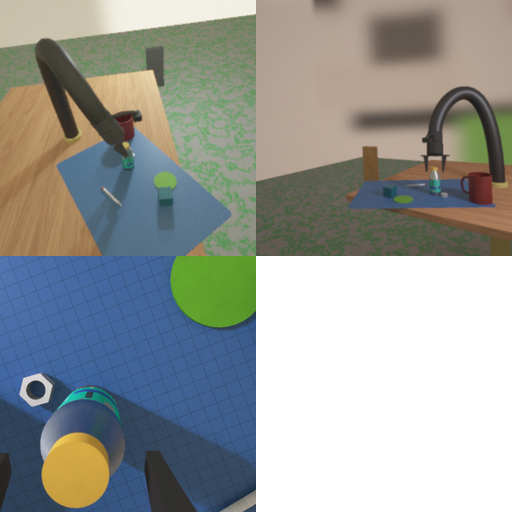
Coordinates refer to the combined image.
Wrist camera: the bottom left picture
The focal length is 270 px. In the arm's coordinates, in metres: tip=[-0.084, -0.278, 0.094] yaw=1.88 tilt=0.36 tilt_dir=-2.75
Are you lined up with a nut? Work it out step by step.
Nut: at (29, 394)
Going straight down, the gripper lands at: (82, 442)
Error right in the picture ≈ -0.051 m
Error up in the picture ≈ 0.021 m
Picture right, in the arm's axes = (cos(yaw), sin(yaw)) = (cos(1.88), sin(1.88)) = (-0.304, 0.953)
Picture up, in the arm's axes = (-sin(yaw), cos(yaw)) = (-0.953, -0.304)
Move = error right × picture right + error up × picture up = -0.051 × (-0.304, 0.953) + 0.021 × (-0.953, -0.304) = (-0.005, -0.055) m
Target = tip + move = (-0.084, -0.278) + (-0.005, -0.055) = (-0.089, -0.333) m
Distance to move = √((-0.005)² + (-0.055)²) = 0.055 m
Lined up (within 0.02 m)? 0.055 ≥ 0.02, so no
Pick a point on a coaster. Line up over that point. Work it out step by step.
Coaster: at (219, 278)
Going straight down, the gripper lands at: (82, 442)
Error right in the picture ≈ 0.115 m
Error up in the picture ≈ 0.122 m
Picture right, in the arm's axes = (cos(yaw), sin(yaw)) = (cos(1.88), sin(1.88)) = (-0.304, 0.953)
Picture up, in the arm's axes = (-sin(yaw), cos(yaw)) = (-0.953, -0.304)
Move = error right × picture right + error up × picture up = 0.115 × (-0.304, 0.953) + 0.122 × (-0.953, -0.304) = (-0.151, 0.073) m
Target = tip + move = (-0.084, -0.278) + (-0.151, 0.073) = (-0.235, -0.205) m
Distance to move = √((-0.151)² + 0.073²) = 0.168 m
Lined up before the move (within 0.02 m)? 0.168 ≥ 0.02, so no
